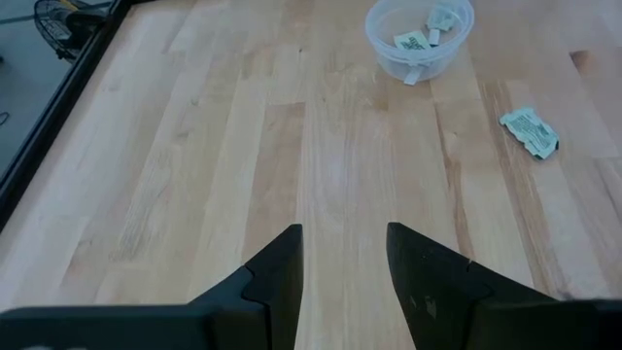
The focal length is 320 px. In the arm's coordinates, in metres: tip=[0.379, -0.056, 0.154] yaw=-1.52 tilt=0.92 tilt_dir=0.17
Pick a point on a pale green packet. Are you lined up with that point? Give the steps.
Pale green packet: pixel (532, 131)
Going straight down, the gripper lands at: (360, 311)
Gap right in the image: about 0.169 m
Gap up in the image: about 0.147 m
Image right, in the arm's axes = (cos(yaw), sin(yaw)) = (cos(-1.52), sin(-1.52)) = (0.051, -0.999)
Image up, in the arm's axes = (-sin(yaw), cos(yaw)) = (0.999, 0.051)
Move = gap right * image right + gap up * image up = 0.169 * (0.051, -0.999) + 0.147 * (0.999, 0.051) = (0.155, -0.161) m
New position = tip + move = (0.379, -0.056) + (0.155, -0.161) = (0.534, -0.217) m
Length of the move = sqrt(0.155^2 + (-0.161)^2) = 0.223 m
Lined up (within 0.02 m)? 0.223 >= 0.02, so no
